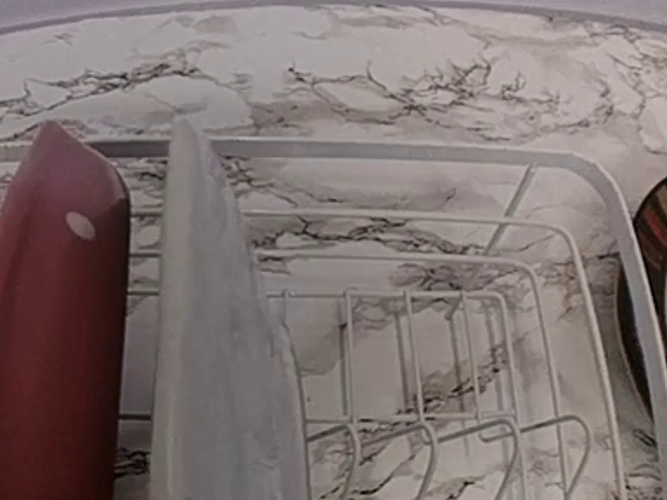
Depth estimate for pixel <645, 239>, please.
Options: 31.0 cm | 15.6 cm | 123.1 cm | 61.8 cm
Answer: 31.0 cm
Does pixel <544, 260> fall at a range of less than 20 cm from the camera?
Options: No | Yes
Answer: No
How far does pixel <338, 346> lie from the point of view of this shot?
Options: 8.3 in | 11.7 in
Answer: 11.7 in
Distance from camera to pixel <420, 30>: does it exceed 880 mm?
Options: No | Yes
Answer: No
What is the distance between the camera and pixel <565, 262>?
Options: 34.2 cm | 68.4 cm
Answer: 34.2 cm
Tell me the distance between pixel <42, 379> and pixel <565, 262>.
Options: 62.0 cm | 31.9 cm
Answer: 31.9 cm
